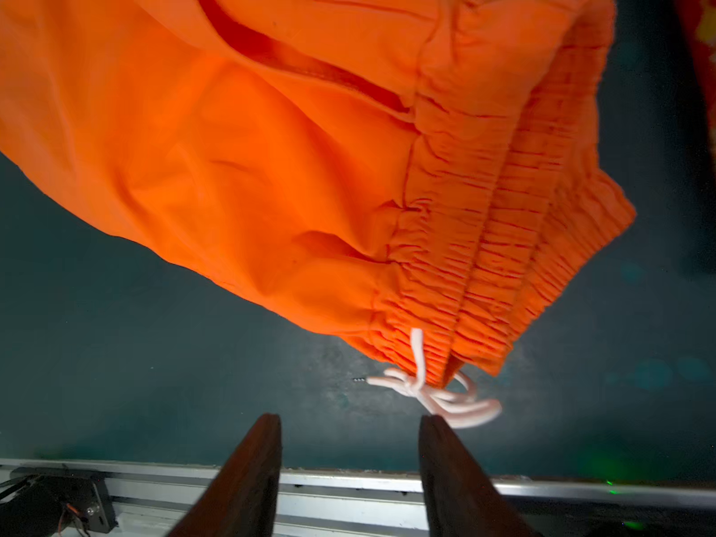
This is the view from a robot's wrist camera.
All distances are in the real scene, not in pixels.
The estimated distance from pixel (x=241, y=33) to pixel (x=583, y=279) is 21.8cm.
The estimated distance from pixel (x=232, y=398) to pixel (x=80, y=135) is 21.4cm.
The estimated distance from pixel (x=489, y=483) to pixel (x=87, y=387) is 42.1cm.
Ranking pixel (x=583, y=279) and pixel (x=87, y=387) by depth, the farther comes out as pixel (x=87, y=387).
